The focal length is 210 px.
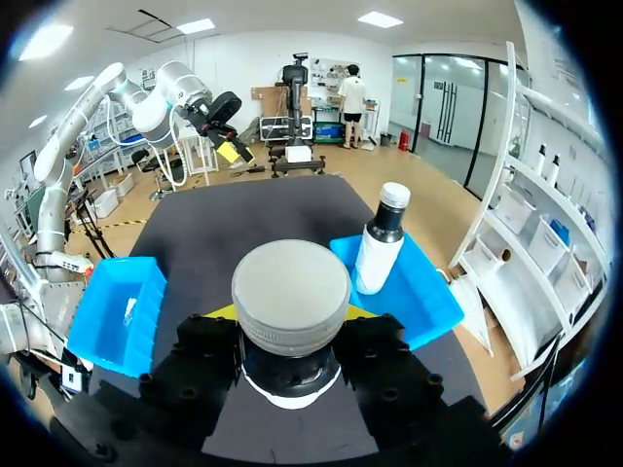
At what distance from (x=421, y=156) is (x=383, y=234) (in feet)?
13.92

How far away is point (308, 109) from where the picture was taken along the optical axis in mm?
3104

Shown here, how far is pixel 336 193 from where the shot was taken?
0.66 meters

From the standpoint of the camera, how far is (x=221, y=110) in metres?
0.36

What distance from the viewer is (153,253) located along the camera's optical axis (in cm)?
41.1

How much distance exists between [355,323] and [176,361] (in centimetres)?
7.7

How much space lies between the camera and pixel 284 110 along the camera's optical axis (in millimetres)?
3222

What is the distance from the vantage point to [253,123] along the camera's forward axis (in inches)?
142.02

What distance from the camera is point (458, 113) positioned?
2.30 metres

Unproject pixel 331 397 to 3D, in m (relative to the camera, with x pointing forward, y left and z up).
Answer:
(0.212, -0.043, -0.237)

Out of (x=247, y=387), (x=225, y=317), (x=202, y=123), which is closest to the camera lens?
(x=225, y=317)

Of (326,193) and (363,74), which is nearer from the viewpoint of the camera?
(326,193)

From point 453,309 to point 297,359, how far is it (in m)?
0.31

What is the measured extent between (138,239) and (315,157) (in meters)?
3.00

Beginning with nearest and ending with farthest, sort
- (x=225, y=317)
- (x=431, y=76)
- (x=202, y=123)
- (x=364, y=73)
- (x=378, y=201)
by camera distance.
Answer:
(x=225, y=317)
(x=202, y=123)
(x=378, y=201)
(x=431, y=76)
(x=364, y=73)

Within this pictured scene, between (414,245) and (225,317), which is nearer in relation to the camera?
(225,317)

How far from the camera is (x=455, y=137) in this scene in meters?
2.56

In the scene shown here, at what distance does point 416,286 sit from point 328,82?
4.46 meters

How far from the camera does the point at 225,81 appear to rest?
3021 millimetres

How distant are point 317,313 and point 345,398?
0.863 ft

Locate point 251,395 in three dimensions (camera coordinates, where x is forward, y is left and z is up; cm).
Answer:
(21.1, 6.8, -23.5)

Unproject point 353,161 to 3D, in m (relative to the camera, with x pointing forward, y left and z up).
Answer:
(3.042, -0.838, 1.049)

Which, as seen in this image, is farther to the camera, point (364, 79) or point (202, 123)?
point (364, 79)
